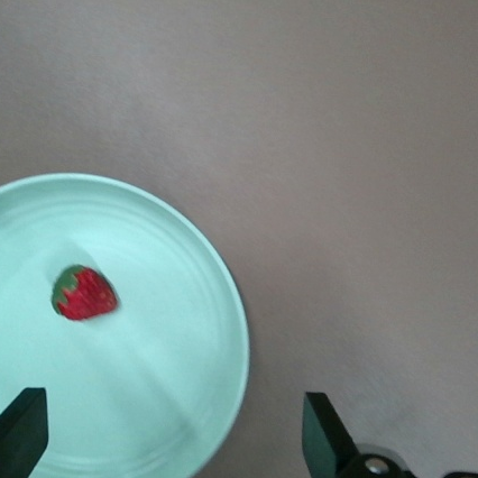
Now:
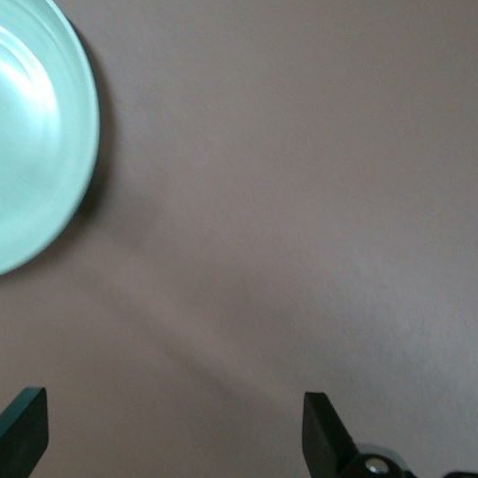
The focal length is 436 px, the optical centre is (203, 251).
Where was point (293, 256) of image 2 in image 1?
out of view
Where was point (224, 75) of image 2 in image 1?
[366, 364]
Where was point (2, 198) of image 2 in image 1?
[114, 425]
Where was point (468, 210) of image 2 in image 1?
out of view
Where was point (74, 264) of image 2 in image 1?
out of view
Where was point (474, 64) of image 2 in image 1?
out of view
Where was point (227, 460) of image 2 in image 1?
out of view
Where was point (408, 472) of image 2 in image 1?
on the gripper
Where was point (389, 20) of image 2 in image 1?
out of view
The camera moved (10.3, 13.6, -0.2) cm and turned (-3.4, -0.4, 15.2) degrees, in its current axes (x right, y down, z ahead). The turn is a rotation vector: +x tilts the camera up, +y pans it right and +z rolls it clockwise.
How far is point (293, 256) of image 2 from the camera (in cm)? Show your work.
Match in image 1: out of view, so can't triangulate
Depth ≈ 29.0 cm
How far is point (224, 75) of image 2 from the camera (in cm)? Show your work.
Match in image 1: (366, 364)
Lens distortion: small
Corrected for the turn = (366, 364) rotated by (3.4, 0.4, -15.2) degrees = (388, 291)
Disparity in y = 291 - 75 = 216 px
Pixels from centre = 291 - 251 = 40 px
Depth = (focal length × move down - pixels from centre × move ahead) / disparity = (436 × 13.6 - 40 × (-0.2)) / 216 = (5929.6 - (-8)) / 216 = 5937.6 / 216 = 27.5 cm
